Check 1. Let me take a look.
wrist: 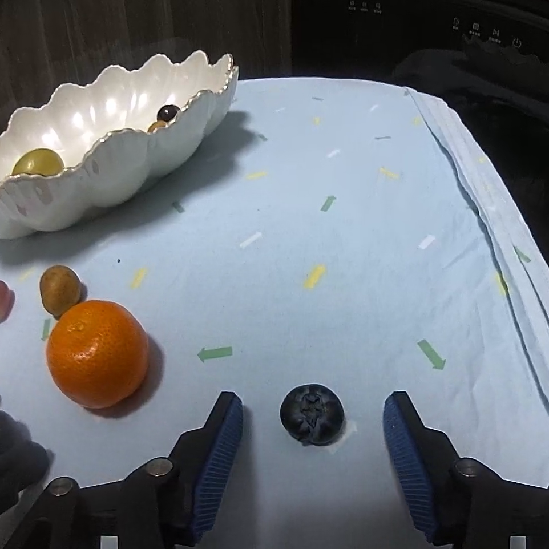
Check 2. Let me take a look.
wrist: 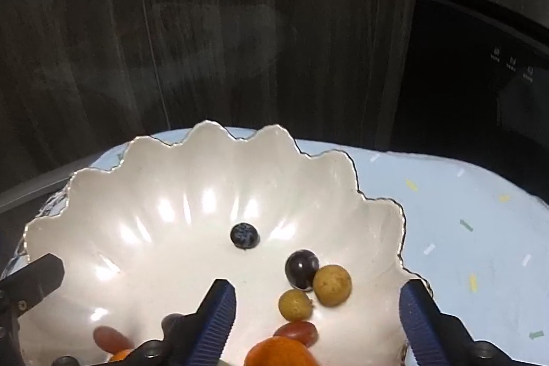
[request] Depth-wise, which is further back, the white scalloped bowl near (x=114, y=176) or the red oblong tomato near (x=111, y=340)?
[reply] white scalloped bowl
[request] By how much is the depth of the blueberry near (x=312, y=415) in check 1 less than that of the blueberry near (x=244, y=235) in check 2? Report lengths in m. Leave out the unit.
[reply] 0.135
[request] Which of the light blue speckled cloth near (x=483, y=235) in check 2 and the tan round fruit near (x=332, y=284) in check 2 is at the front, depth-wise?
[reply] tan round fruit
